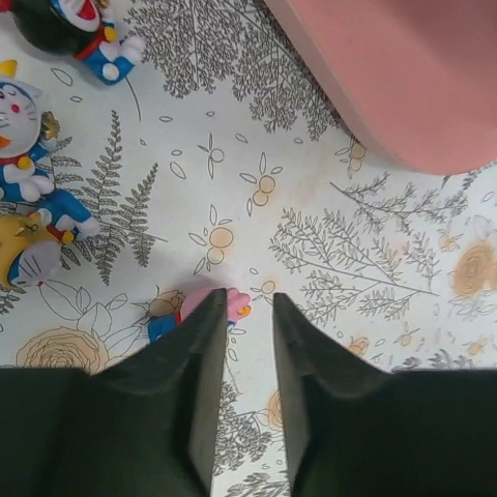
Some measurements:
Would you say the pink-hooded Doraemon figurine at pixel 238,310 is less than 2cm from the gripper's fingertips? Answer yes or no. no
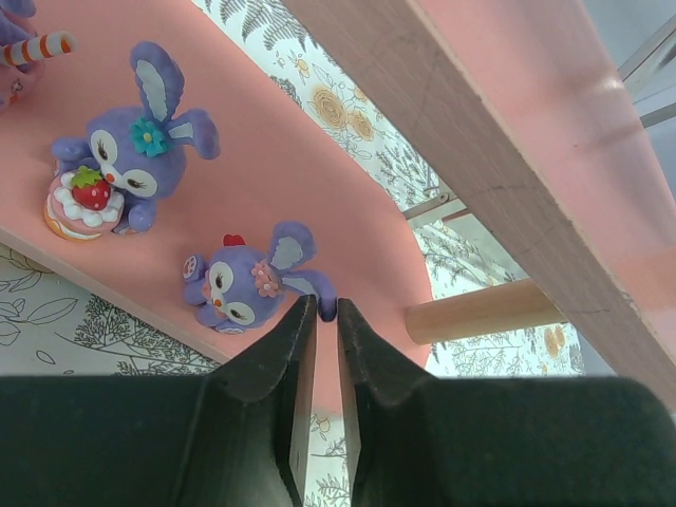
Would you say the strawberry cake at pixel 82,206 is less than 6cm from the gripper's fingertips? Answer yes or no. no
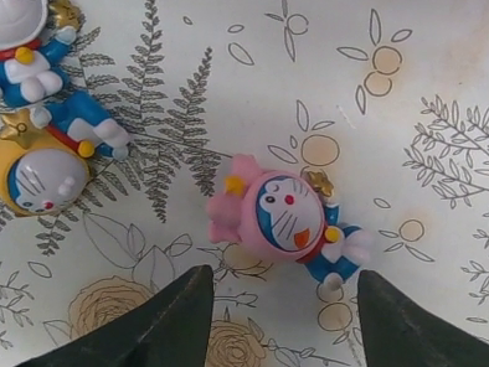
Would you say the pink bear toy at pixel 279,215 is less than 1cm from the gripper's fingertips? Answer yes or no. no
